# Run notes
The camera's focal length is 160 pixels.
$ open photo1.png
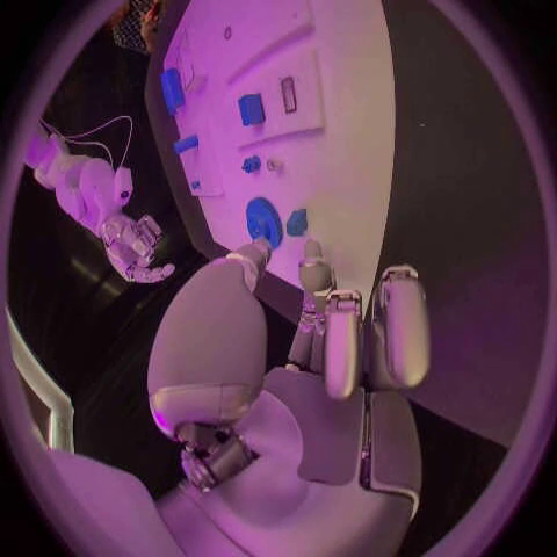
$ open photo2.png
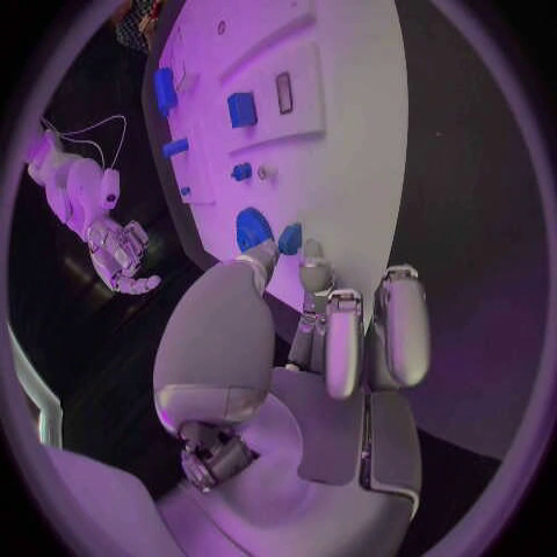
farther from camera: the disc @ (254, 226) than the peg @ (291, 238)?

Yes

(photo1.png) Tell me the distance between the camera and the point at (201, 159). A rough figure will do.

23 cm

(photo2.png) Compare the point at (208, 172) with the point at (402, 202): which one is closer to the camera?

The point at (402, 202)

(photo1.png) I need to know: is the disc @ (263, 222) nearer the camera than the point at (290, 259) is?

Yes

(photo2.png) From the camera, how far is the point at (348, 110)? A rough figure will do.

7 cm

